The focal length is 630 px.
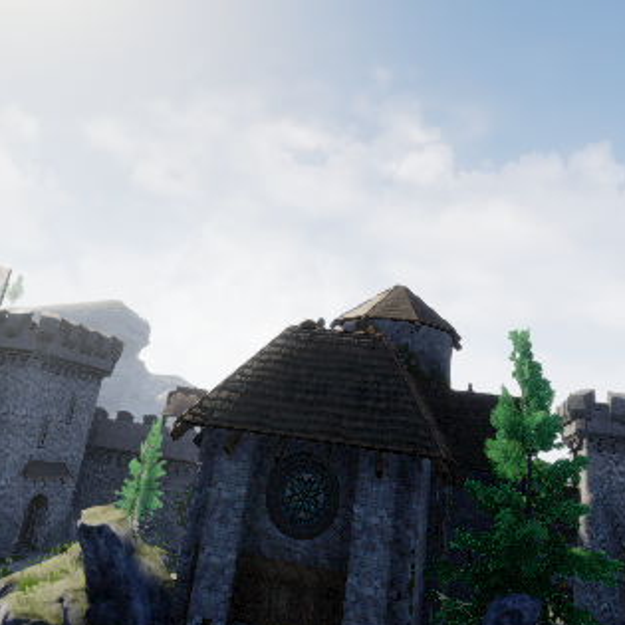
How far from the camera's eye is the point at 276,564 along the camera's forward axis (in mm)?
17319

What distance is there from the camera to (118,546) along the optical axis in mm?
18235

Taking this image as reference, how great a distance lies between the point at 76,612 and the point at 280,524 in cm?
543

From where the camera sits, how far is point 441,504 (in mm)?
23175

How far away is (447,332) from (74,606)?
19478 millimetres

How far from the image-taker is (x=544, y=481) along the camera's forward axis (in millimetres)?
18879

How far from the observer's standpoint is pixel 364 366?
1871 centimetres

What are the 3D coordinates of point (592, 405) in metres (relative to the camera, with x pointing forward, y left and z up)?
(50.79, -21.39, -6.53)

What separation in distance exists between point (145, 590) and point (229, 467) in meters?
3.60

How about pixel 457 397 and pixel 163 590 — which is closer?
pixel 163 590

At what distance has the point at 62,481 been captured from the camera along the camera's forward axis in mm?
55549

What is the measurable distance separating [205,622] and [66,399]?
4249cm

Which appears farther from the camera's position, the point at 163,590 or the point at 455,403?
the point at 455,403

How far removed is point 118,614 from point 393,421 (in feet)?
27.3

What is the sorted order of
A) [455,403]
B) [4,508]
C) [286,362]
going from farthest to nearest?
[4,508] → [455,403] → [286,362]

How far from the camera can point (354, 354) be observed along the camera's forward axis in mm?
19092

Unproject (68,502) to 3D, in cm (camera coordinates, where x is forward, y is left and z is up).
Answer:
(5802, 2067, -1531)

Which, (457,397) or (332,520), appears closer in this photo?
(332,520)

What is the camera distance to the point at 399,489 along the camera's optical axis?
16917 millimetres

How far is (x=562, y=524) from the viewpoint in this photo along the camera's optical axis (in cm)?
5266

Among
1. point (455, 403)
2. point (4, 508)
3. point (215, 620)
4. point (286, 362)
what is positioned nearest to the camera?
point (215, 620)

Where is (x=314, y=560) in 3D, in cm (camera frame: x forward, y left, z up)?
(1718, -5, -586)

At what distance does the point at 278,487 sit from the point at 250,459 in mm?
1020
